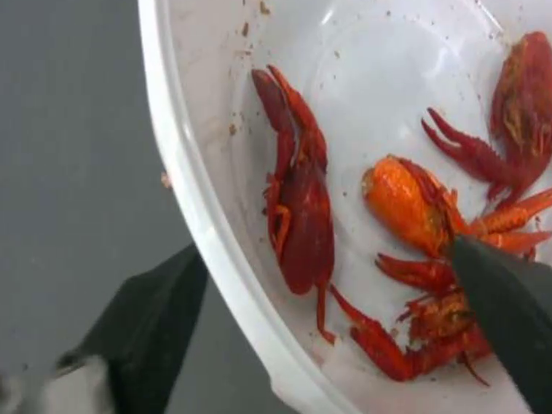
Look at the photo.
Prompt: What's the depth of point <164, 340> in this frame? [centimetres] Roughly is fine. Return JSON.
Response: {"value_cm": 9}

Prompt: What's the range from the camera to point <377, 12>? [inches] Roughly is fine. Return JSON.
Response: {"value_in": 8}

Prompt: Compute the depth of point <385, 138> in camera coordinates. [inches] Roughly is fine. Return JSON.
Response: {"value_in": 7}

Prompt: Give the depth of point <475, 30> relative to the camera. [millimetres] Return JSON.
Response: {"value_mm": 209}

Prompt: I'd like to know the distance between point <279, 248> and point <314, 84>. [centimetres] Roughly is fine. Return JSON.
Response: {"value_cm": 8}

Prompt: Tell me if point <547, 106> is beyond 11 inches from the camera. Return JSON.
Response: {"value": false}

